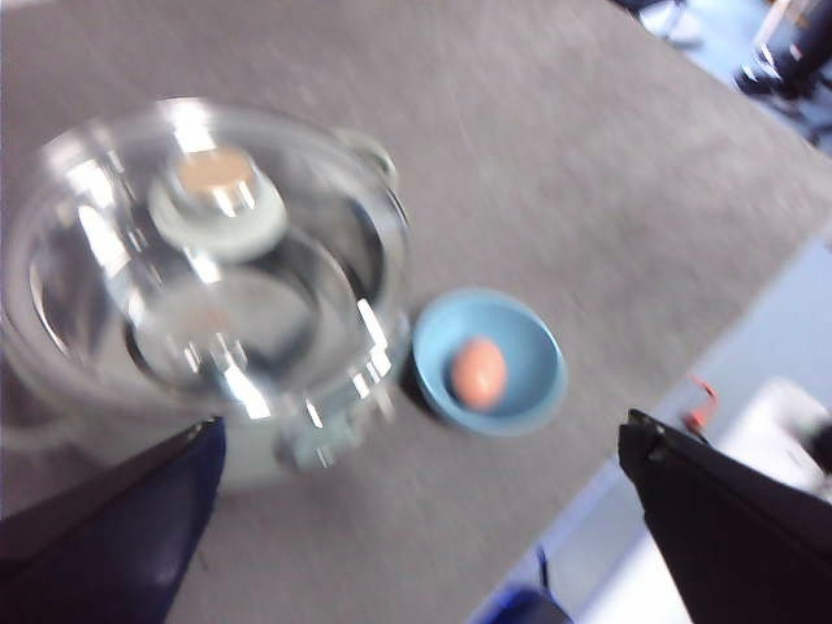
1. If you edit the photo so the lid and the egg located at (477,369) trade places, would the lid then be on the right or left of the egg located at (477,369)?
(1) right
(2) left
1
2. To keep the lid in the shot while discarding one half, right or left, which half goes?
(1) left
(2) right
2
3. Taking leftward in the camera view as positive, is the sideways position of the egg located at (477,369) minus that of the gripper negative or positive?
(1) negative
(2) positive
1
